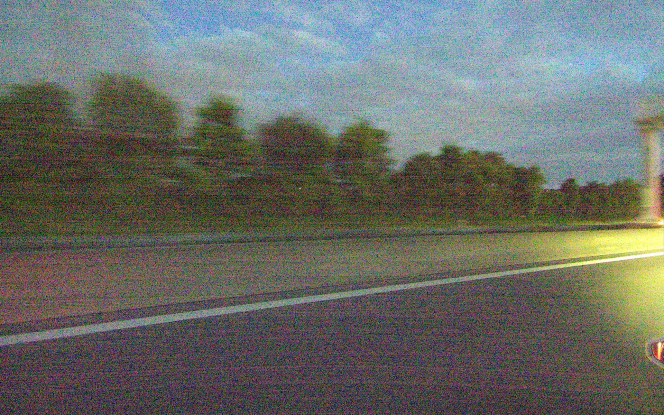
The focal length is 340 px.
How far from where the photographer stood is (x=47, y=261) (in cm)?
439

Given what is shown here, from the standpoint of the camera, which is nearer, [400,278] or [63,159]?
[400,278]

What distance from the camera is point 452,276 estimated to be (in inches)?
287

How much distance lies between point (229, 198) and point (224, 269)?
25.1 m

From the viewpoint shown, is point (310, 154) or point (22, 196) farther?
point (310, 154)

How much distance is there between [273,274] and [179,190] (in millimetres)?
24528

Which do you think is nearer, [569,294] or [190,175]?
[569,294]

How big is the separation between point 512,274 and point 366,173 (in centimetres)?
2911

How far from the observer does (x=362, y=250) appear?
685cm

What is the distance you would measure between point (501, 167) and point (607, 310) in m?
48.0

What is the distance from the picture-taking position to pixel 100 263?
15.2 ft

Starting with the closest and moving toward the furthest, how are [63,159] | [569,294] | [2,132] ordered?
1. [569,294]
2. [2,132]
3. [63,159]

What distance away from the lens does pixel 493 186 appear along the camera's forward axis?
49.8 m

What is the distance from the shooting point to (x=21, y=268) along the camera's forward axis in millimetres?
4226

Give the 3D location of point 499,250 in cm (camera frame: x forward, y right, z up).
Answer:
(909, 439, -103)

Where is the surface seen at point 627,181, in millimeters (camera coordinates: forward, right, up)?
(66703, 57316, 5440)

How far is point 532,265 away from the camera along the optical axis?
900 cm

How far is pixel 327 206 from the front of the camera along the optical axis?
34512 millimetres

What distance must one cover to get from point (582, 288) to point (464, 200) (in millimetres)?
39477

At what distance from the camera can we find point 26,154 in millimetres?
21776

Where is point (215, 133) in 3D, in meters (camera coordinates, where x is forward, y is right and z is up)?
(27.58, -9.62, 5.96)

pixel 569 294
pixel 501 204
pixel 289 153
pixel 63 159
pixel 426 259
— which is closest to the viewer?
pixel 569 294

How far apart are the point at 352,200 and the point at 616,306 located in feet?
101
